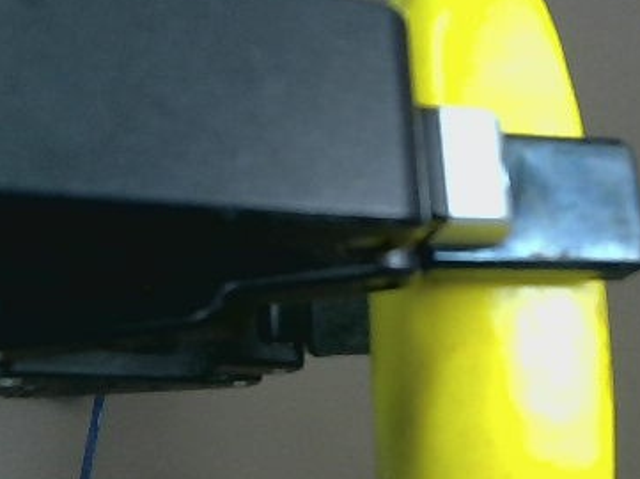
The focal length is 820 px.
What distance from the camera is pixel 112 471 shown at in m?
0.558

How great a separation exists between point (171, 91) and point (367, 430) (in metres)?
0.387

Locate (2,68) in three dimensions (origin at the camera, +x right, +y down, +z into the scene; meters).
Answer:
(-0.027, -0.015, 0.072)

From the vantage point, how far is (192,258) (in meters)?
0.090

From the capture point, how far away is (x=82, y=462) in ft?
1.893

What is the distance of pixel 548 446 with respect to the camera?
0.105 metres

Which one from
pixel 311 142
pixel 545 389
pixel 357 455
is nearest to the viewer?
pixel 311 142

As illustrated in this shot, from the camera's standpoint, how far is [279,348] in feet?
0.512

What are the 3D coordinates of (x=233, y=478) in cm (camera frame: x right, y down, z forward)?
(-5.0, 14.0, 49.6)

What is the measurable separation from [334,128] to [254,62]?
0.010 meters

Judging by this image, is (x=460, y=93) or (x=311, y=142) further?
(x=460, y=93)

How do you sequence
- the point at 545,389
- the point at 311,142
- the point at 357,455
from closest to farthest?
the point at 311,142 → the point at 545,389 → the point at 357,455

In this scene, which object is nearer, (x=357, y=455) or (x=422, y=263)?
(x=422, y=263)

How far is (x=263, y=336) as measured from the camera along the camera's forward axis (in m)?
0.155

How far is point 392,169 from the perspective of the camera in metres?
0.083

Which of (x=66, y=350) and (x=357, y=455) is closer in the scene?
(x=66, y=350)

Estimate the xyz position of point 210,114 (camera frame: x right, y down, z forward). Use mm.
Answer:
(-10, -12, 78)

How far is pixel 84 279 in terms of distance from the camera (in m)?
0.097

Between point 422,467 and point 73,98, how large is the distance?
0.065 meters

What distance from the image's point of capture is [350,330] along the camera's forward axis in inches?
6.05

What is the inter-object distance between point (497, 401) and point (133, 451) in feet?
1.576
